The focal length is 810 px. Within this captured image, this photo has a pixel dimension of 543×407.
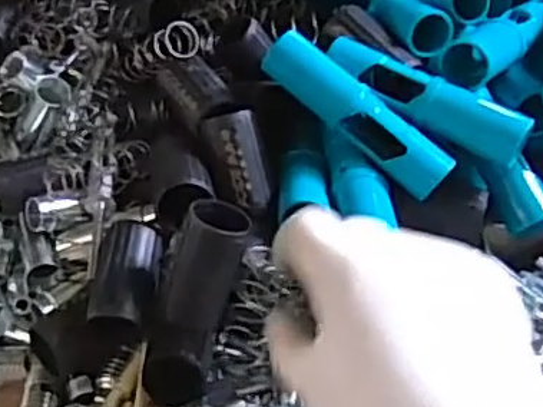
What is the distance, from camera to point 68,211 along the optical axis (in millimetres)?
487

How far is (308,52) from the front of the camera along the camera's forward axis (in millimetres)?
466

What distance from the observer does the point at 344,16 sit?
521 millimetres

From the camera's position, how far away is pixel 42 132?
551mm

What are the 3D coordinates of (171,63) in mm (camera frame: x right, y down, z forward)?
(-65, -89, 506)

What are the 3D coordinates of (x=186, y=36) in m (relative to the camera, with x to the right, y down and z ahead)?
(-0.056, -0.110, 0.520)

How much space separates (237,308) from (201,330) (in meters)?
0.022

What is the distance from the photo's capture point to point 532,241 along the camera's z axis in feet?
1.609

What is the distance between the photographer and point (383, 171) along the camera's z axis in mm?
465

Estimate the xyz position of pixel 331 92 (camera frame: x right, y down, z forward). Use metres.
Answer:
(0.033, -0.064, 0.466)

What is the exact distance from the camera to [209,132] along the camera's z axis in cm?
46.8

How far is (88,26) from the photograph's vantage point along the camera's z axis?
55.6 centimetres

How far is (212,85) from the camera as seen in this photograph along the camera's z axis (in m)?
0.487
